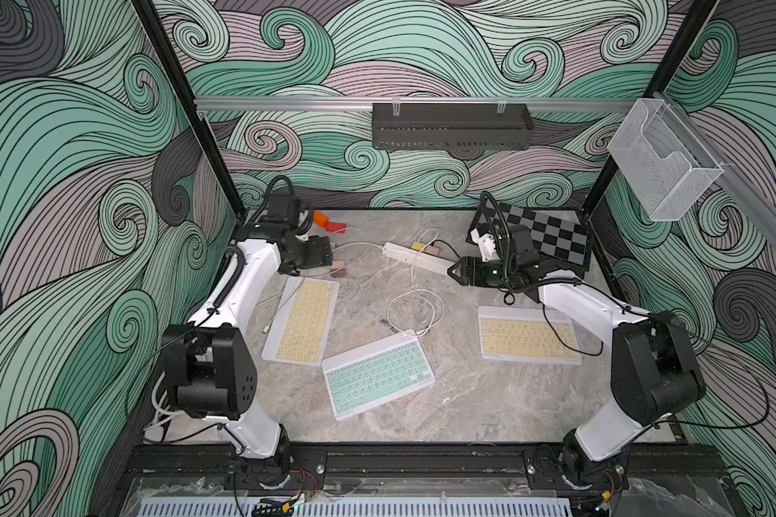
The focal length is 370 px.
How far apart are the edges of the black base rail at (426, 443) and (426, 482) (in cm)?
6.8
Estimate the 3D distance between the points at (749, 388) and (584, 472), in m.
0.374
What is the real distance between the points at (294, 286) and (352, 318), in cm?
18.8
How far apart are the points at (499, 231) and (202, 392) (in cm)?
57.4
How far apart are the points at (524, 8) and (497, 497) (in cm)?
103.5
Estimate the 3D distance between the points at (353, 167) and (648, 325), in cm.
89.0
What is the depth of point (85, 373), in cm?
66.0
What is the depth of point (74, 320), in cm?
63.7
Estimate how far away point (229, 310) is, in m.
0.486
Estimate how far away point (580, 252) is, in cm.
107.5
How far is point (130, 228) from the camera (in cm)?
77.0
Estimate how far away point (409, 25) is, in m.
0.841
